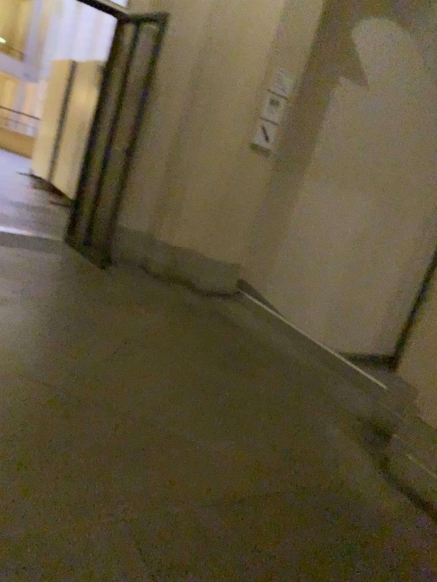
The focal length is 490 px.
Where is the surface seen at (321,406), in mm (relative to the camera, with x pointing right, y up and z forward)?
(599, -711, 2842)

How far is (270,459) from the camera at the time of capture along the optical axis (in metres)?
2.15

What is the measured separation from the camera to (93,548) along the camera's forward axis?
4.67ft

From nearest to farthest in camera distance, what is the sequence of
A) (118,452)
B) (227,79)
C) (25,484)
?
1. (25,484)
2. (118,452)
3. (227,79)

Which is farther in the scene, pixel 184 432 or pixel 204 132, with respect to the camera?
pixel 204 132

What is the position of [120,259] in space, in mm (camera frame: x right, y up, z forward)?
(-919, 241, 4629)

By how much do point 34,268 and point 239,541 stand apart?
276 centimetres

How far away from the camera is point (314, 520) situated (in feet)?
6.02

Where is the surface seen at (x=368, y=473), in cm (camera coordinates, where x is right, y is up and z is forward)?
(70, -88, 228)

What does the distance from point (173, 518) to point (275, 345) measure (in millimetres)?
2168

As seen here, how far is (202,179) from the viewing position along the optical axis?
4.38m

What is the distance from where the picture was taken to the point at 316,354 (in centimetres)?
381

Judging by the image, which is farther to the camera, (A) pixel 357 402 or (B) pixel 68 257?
(B) pixel 68 257

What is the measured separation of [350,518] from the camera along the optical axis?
191cm

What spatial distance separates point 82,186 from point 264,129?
193 centimetres

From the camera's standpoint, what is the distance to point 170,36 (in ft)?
14.1

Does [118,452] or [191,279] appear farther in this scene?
[191,279]

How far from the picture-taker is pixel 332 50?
4723 millimetres

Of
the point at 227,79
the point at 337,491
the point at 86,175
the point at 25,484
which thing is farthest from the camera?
the point at 86,175

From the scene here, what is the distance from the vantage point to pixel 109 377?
7.99ft

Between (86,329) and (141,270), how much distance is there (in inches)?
66.5

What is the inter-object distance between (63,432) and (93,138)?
3513mm

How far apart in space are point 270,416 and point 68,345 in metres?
1.14
